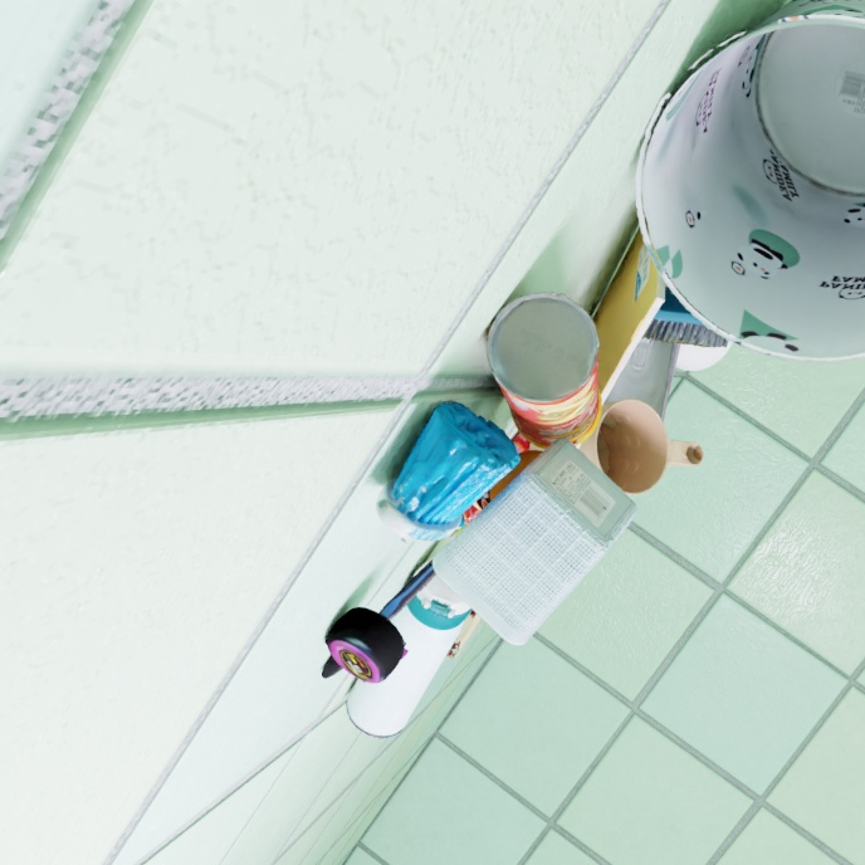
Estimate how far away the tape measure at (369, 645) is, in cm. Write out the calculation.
Edges: (326, 645), (405, 645)
Actual span across the line of sight ≈ 5.9 cm
Span in pixels = 405 - 326 = 79 px
Focal length ≈ 1150 px
Distance from the camera = focal length · actual span / span in pixels = 1150 · 5.9 / 79 = 85.9 cm
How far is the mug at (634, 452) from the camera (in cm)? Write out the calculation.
Edges: (614, 402), (697, 465)
Actual span across the line of sight ≈ 9.4 cm
Span in pixels = √((697 - 614)² + (465 - 402)²) = 104 px
Distance from the camera = focal length · actual span / span in pixels = 1150 · 9.4 / 104 = 103.9 cm
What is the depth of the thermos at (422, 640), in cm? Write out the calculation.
Edges: (448, 587), (361, 732)
Actual span across the line of sight ≈ 16.2 cm
Span in pixels = √((448 - 361)² + (732 - 587)²) = 169 px
Distance from the camera = focal length · actual span / span in pixels = 1150 · 16.2 / 169 = 110.2 cm
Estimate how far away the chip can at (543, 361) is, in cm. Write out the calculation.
Edges: (543, 293), (543, 448)
Actual span across the line of sight ≈ 10.8 cm
Span in pixels = 448 - 293 = 155 px
Distance from the camera = focal length · actual span / span in pixels = 1150 · 10.8 / 155 = 80.1 cm
